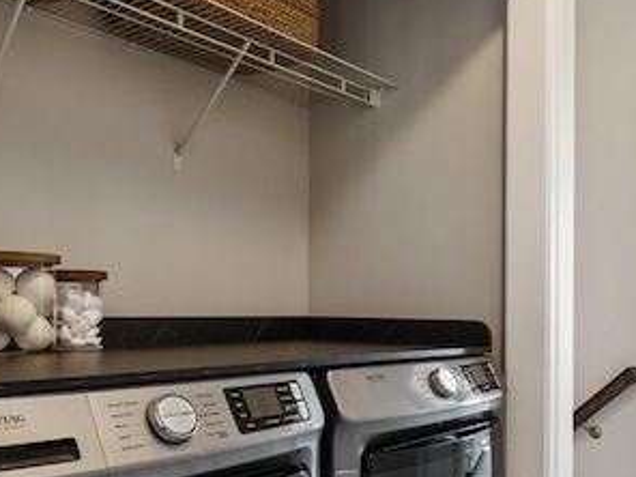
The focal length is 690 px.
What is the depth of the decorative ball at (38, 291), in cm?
134.0
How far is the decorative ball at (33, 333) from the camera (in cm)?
129.6
